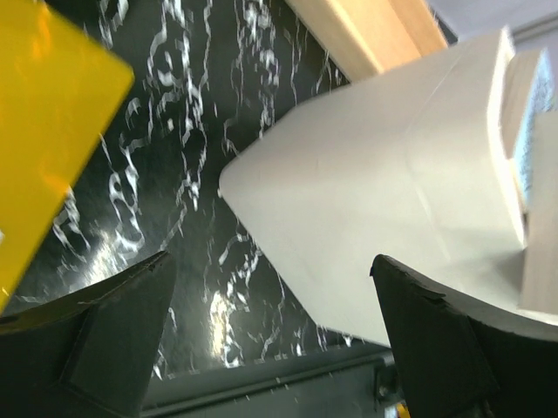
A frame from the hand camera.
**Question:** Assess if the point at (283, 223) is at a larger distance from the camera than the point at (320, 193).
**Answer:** Yep.

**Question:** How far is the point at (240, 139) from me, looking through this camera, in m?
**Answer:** 0.410

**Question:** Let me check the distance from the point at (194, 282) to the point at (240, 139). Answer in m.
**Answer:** 0.175

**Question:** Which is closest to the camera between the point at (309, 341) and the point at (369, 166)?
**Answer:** point at (369, 166)

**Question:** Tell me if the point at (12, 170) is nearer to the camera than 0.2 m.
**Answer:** Nope.

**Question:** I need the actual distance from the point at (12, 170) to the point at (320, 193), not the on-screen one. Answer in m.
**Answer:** 0.246

